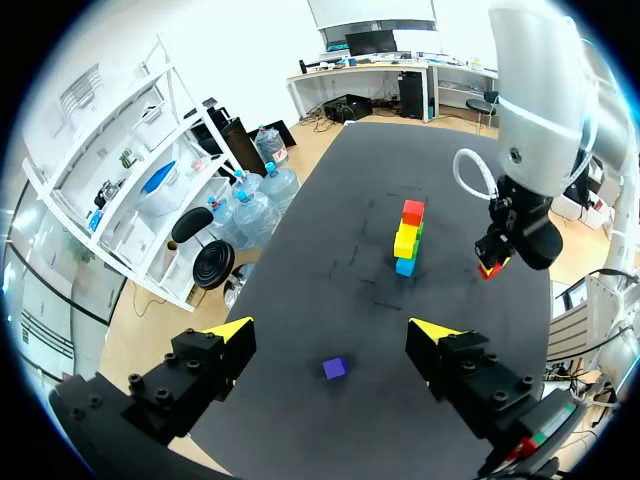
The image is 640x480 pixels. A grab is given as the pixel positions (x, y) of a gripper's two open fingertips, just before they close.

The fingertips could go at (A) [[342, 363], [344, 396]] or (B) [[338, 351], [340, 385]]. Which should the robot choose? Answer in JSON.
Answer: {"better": "B", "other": "finger_hits_object"}

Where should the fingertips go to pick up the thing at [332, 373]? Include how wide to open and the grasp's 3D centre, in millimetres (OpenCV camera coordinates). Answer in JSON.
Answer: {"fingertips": [[322, 371], [352, 364]], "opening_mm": 54, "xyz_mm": [13, 206, 308]}

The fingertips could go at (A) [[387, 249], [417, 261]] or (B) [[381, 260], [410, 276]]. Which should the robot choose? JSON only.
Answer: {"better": "A", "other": "misses"}

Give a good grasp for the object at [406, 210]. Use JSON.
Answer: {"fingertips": [[396, 224], [423, 228]]}

